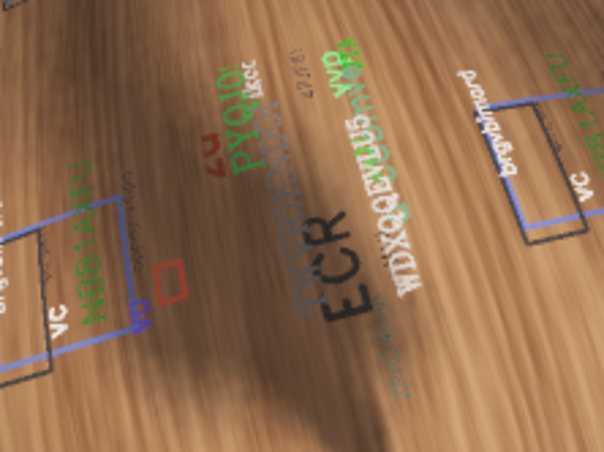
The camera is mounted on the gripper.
- larger camera distance the spot at (287, 170) or the spot at (292, 379): the spot at (287, 170)
- estimated depth of the spot at (325, 121): 20 cm
- the spot at (47, 208) depth (from camera): 19 cm
- the spot at (6, 289) vs the spot at (455, 404) depth delta: 3 cm
- measured depth of the spot at (485, 336): 16 cm
